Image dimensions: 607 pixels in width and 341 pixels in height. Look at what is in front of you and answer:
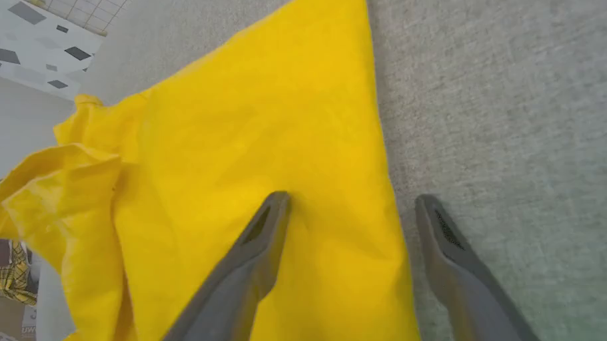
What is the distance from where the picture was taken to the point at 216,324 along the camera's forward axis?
0.218 ft

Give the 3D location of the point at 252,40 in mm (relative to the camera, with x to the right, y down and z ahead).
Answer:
(-22, -57, 147)

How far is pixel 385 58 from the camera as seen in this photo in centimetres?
11.2

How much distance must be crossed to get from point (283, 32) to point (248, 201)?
6.9 centimetres

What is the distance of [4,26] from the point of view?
1140 millimetres

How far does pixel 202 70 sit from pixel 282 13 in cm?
5.2

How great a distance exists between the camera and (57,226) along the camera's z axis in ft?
0.606

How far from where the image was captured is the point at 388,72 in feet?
0.361

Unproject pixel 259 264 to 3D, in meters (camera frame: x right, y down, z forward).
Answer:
(-0.010, 0.023, 0.082)

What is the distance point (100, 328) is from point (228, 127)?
0.134 m

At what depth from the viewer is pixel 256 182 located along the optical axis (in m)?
0.133

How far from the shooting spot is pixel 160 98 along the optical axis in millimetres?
181

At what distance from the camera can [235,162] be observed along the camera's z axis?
0.142m

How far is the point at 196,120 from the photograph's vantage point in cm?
16.0

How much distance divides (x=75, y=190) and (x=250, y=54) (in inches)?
4.60

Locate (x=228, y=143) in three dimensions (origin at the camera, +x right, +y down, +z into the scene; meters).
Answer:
(-0.031, -0.011, 0.146)
